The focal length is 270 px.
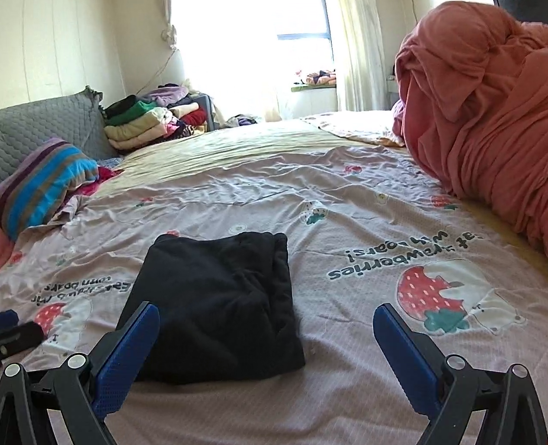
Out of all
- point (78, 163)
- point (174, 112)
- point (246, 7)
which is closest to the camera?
point (78, 163)

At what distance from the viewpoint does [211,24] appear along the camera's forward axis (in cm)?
222.7

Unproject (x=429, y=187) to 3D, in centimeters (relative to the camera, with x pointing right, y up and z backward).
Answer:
(36.3, 8.4, -54.0)

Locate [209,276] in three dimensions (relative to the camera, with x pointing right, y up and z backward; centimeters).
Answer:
(-7.7, -6.4, -30.8)

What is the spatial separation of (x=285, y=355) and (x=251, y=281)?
98 millimetres

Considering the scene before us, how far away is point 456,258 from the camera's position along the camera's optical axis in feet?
1.04

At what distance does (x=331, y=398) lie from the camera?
0.18 metres

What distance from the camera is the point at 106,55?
1939 millimetres

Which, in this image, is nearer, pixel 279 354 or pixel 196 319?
pixel 279 354

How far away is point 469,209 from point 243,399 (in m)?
0.52

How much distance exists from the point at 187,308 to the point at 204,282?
0.165 ft

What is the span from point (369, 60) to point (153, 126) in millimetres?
2326

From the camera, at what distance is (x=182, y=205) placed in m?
0.63

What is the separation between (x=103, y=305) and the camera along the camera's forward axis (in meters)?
0.34

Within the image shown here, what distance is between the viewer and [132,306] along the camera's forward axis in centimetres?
25.7

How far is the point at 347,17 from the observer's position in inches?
86.45

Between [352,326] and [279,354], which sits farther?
[352,326]

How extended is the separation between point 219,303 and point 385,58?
3.24m

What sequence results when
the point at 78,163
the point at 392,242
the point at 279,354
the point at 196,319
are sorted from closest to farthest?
the point at 279,354 → the point at 196,319 → the point at 392,242 → the point at 78,163

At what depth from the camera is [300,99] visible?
8.802 feet

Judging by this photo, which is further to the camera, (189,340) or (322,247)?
(322,247)

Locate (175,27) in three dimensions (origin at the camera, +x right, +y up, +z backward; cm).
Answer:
(-102.4, 208.9, -211.8)

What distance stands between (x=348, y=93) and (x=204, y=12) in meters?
1.84
